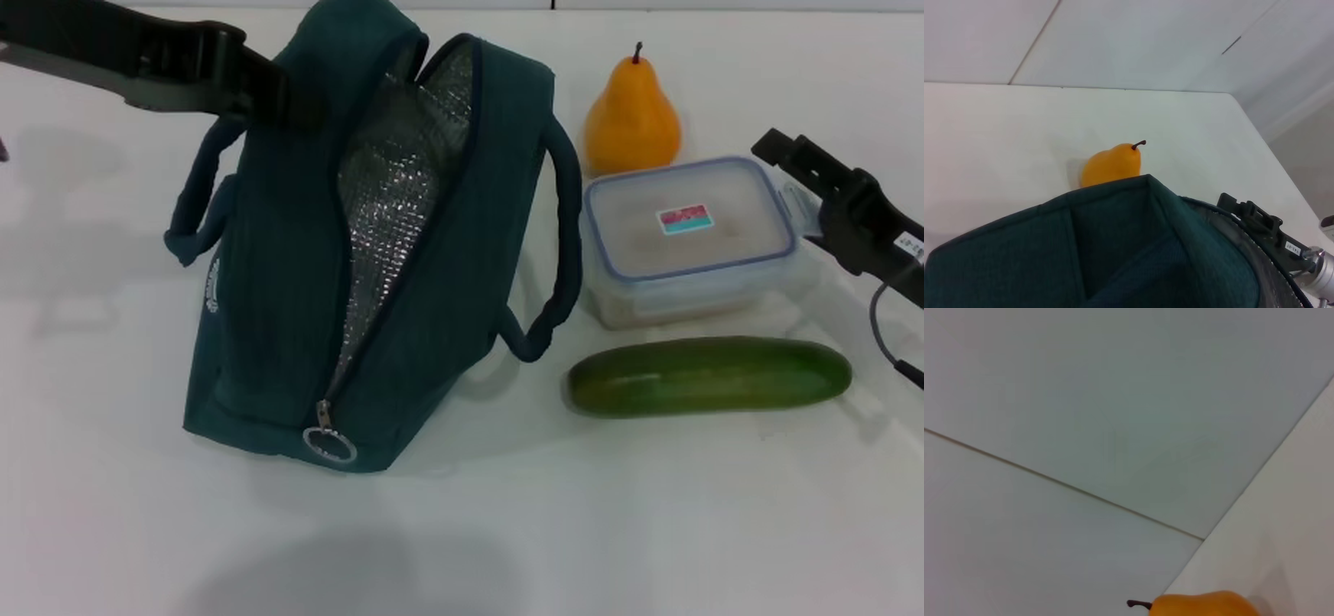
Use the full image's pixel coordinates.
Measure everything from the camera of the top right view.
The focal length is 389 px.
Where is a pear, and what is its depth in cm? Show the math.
Position in the image: (1110, 165)
Edge pixels: (1082, 170), (1139, 158)
Span in the image = sqrt((1139 - 1082)^2 + (170 - 158)^2) = 58 px
Actual span: about 7.1 cm
Distance from the camera = focal length * actual span / span in the image = 389 * 7.1 / 58 = 47.6 cm
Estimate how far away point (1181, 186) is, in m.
0.591
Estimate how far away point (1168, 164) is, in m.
0.601
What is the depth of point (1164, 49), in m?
0.578
